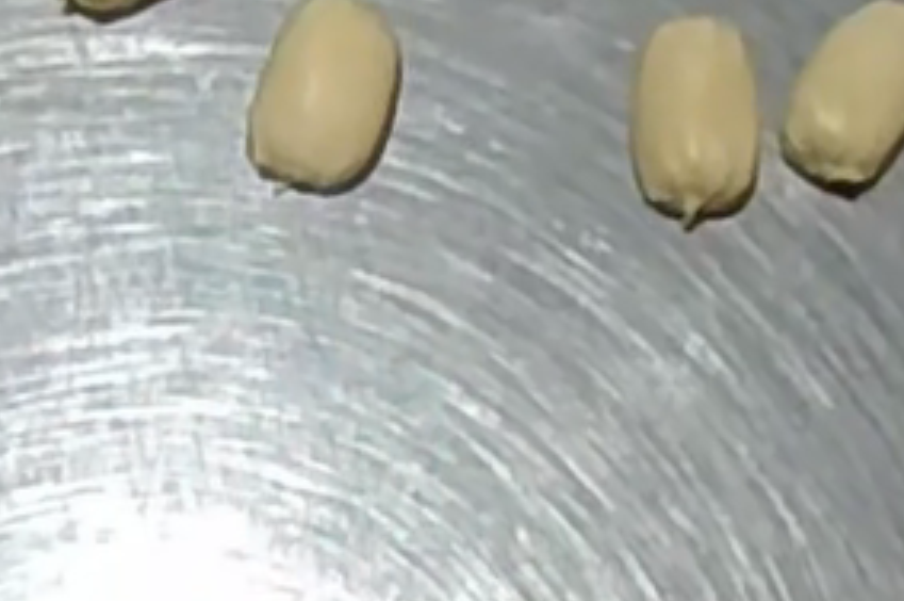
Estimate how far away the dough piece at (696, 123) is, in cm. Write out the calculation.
Edges: (689, 16), (689, 226)
Actual span ≈ 6.8 cm
Span in pixels = 226 − 16 = 210 px
Focal length ≈ 1920 px
Depth = focal length × actual span ÷ span in pixels = 1920 × 6.8 ÷ 210 = 62.2 cm
